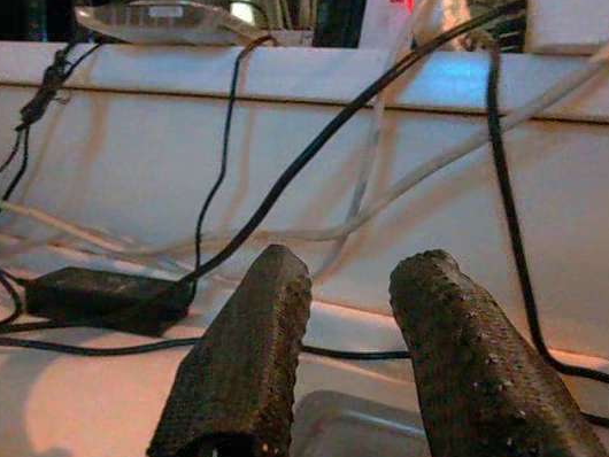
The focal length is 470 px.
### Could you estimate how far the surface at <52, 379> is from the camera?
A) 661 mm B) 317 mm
B)

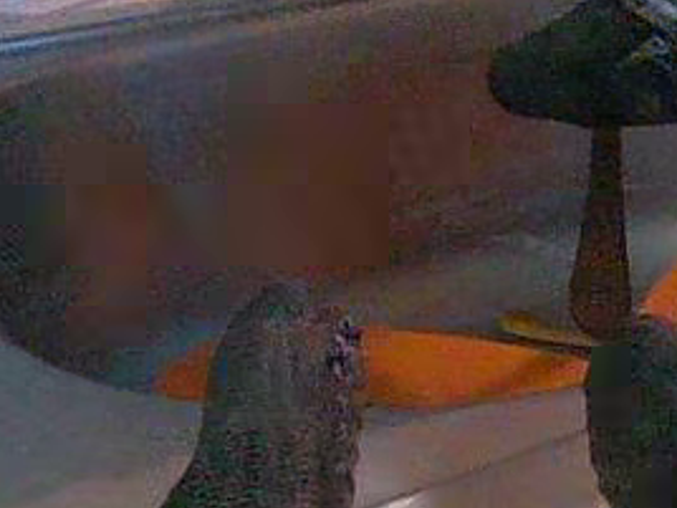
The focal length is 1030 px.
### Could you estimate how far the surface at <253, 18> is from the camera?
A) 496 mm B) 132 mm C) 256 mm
A)

